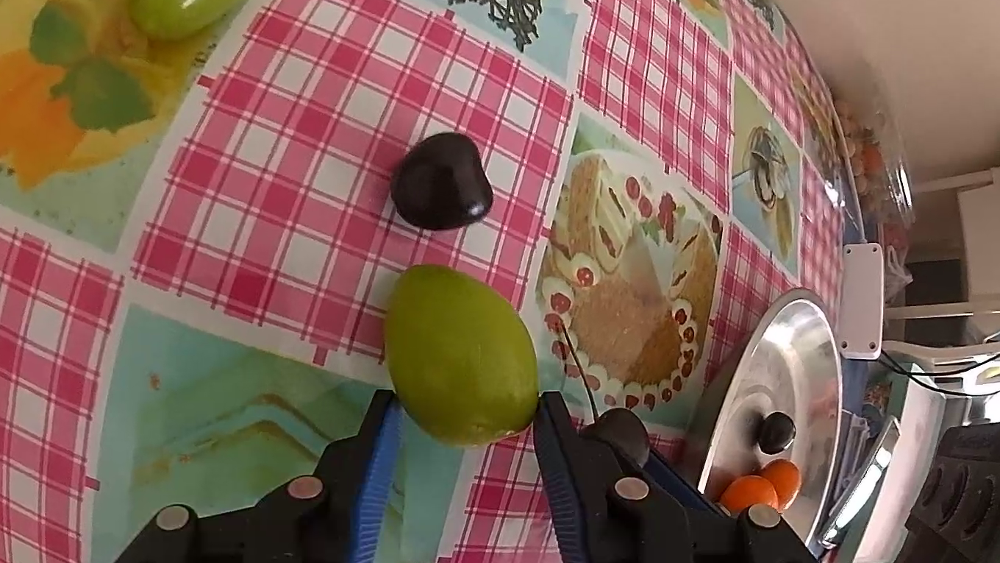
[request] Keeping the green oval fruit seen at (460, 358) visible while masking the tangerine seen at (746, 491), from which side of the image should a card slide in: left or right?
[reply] right
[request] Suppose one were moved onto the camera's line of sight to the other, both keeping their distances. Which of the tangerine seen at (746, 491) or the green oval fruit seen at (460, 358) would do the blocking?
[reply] the green oval fruit
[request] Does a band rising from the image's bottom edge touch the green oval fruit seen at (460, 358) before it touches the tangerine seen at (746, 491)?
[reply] no
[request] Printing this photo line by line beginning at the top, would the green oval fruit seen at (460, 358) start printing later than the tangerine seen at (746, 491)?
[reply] no
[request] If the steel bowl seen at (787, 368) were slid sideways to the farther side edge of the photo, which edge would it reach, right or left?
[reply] left
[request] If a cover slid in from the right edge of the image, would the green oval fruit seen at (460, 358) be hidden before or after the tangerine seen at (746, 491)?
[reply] after
